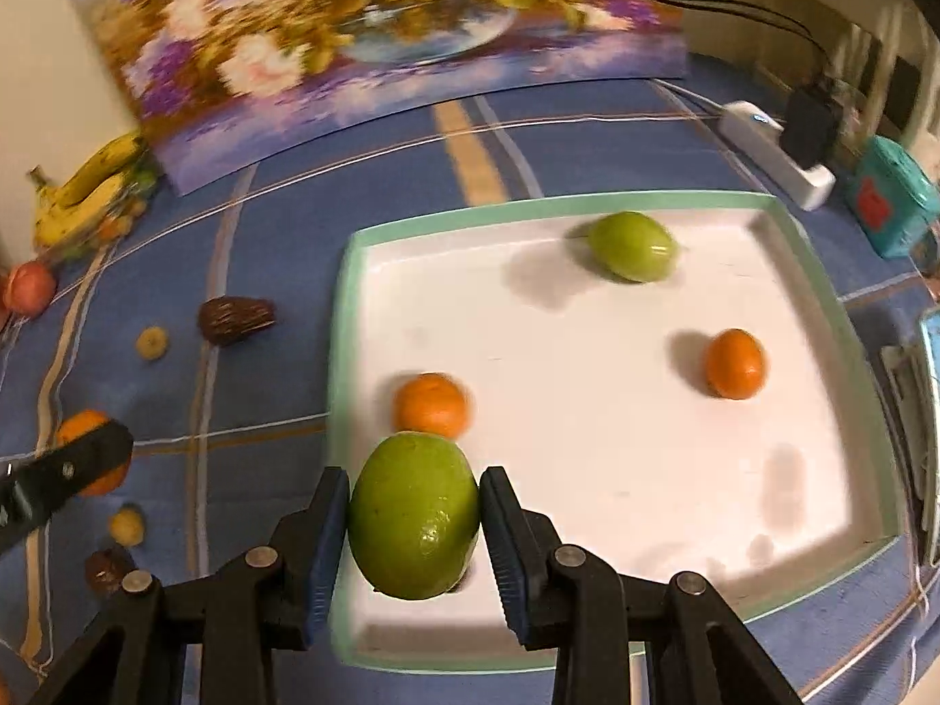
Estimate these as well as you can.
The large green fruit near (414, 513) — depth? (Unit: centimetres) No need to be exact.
9
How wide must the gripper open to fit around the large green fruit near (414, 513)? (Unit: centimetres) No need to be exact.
3
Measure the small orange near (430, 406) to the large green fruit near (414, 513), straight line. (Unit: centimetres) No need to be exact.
9
